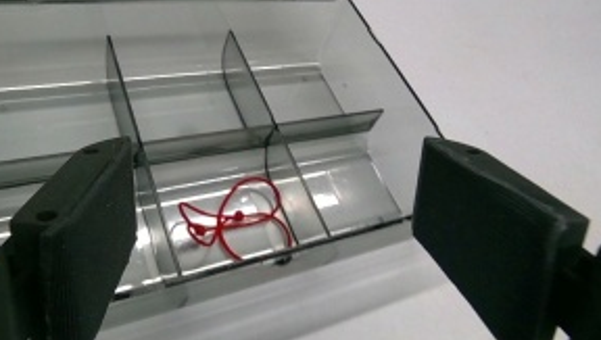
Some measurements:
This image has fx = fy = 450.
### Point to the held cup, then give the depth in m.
Held cup not found

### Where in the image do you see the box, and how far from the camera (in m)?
column 161, row 113, 0.207 m

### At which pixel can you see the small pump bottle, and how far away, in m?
No small pump bottle in this image

